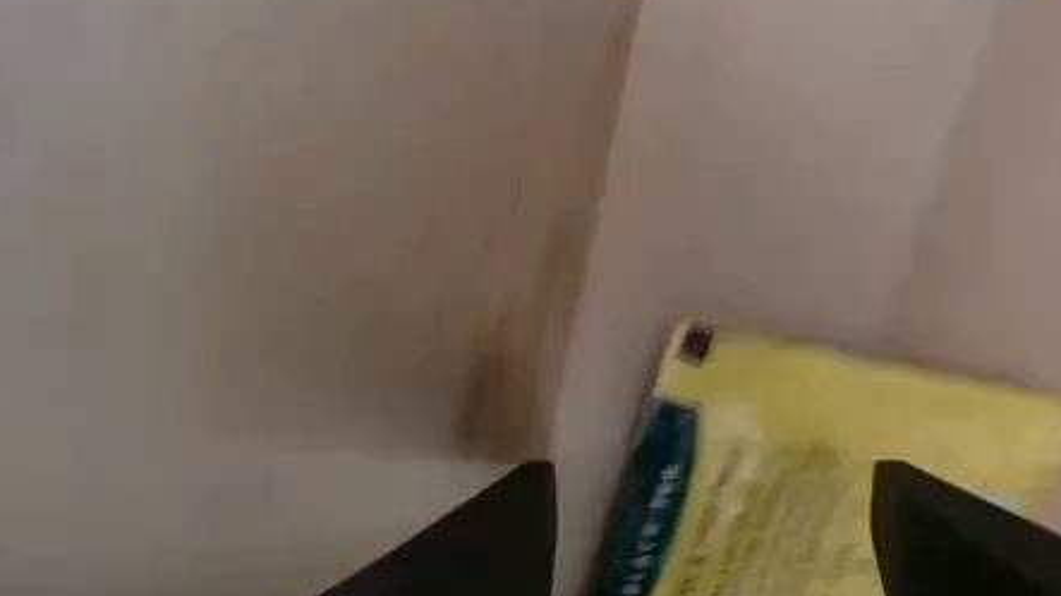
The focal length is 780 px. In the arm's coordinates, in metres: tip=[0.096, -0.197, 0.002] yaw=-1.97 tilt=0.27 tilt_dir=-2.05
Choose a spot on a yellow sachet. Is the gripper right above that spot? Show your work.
Yellow sachet: pixel (820, 554)
Going straight down, the gripper lands at: (699, 471)
Error right in the image ≈ 0.022 m
Error up in the image ≈ -0.019 m
Image right, in the arm's axes = (cos(yaw), sin(yaw)) = (cos(-1.97), sin(-1.97)) = (-0.389, -0.921)
Image up, in the arm's axes = (-sin(yaw), cos(yaw)) = (0.921, -0.389)
Move = error right · image right + error up · image up = 0.022 · (-0.389, -0.921) + (-0.019) · (0.921, -0.389) = (-0.026, -0.013) m
Goal = tip + move = (0.096, -0.197) + (-0.026, -0.013) = (0.070, -0.210) m
Length of the move = √((-0.026)² + (-0.013)²) = 0.029 m
Lined up (within 0.02 m)? 0.029 ≥ 0.02, so no
